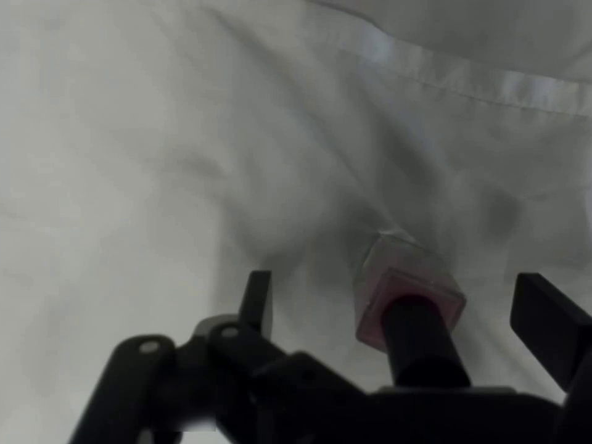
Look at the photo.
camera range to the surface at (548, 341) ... 5.3 in.
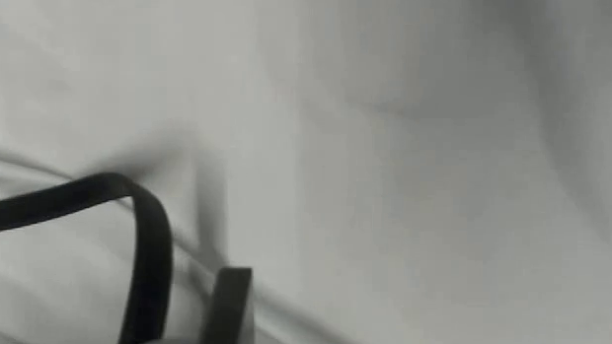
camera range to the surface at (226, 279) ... 5.8 in.
